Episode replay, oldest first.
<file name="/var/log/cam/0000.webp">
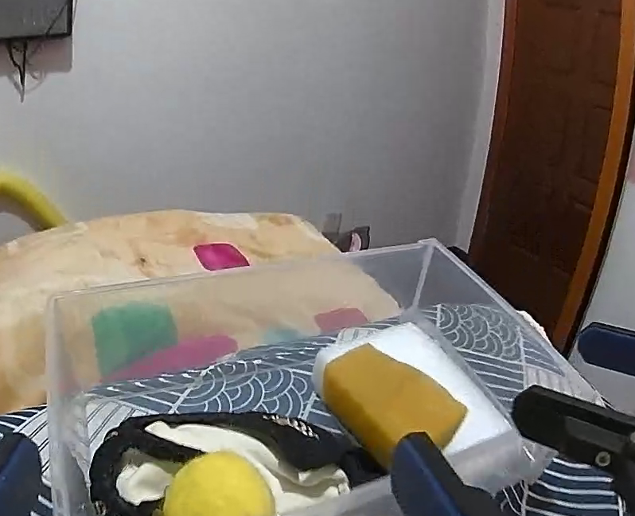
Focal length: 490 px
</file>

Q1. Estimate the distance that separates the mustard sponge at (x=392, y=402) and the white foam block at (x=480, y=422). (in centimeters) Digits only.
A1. 7.3

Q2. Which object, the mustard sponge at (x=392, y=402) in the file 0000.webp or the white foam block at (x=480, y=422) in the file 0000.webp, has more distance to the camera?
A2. white foam block

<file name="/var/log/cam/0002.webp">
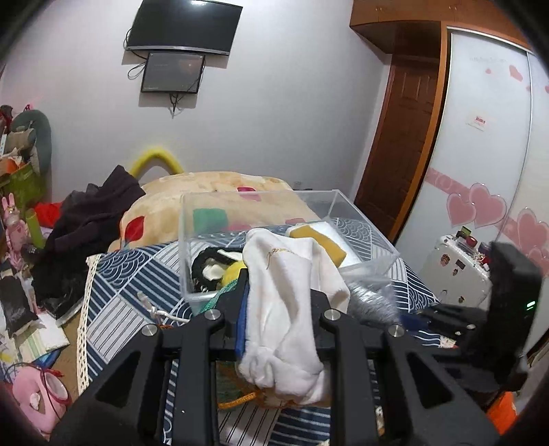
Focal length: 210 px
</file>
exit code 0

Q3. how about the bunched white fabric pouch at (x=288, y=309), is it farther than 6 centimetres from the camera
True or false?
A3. true

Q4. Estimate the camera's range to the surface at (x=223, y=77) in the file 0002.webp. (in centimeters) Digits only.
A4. 120.6

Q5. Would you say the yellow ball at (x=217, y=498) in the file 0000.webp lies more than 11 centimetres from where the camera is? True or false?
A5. true

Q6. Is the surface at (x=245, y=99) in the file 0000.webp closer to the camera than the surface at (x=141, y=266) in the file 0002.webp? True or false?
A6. false

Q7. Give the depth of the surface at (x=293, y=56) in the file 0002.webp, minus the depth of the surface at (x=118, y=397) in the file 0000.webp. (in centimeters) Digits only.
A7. 104.4

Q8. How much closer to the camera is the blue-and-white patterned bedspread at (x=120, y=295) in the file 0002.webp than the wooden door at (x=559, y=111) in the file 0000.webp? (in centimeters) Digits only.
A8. 172.9

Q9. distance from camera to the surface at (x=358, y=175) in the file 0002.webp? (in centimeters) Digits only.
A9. 234.8

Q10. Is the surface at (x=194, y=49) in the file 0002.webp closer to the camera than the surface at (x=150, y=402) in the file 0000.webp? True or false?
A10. false

